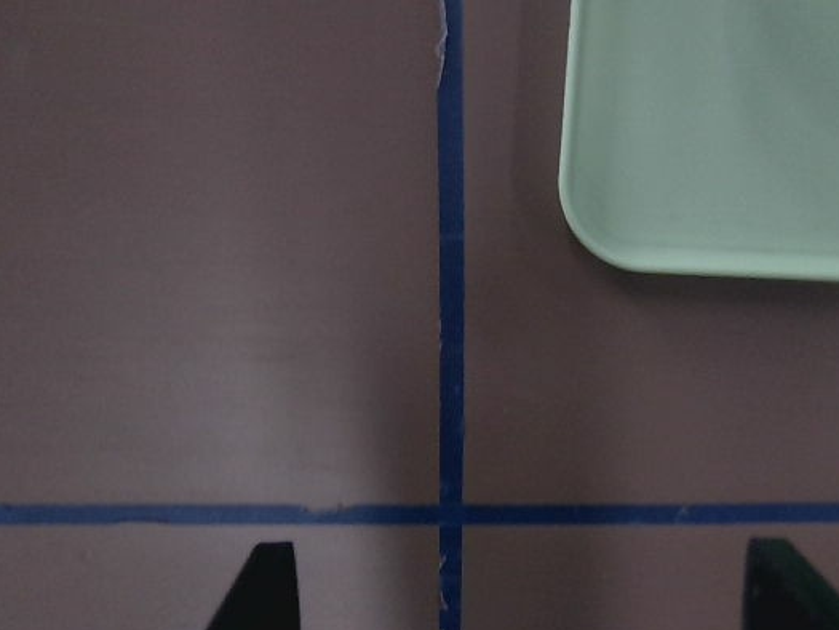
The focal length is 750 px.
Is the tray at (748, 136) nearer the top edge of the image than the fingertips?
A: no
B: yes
B
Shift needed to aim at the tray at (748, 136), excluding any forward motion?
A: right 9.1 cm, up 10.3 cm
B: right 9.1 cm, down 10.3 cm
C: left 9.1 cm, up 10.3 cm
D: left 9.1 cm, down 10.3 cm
A
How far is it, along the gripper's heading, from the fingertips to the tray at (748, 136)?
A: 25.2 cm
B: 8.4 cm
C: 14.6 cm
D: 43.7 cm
C
